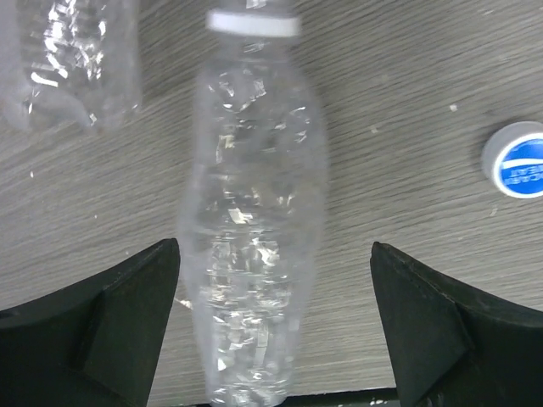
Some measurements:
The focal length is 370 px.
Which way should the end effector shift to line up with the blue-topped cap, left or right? Right
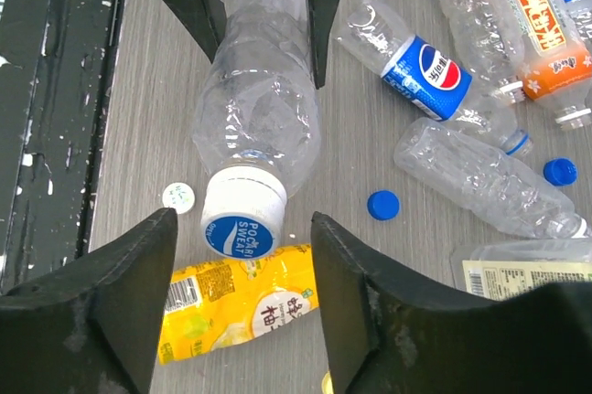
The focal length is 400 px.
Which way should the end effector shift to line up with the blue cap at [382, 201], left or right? Right
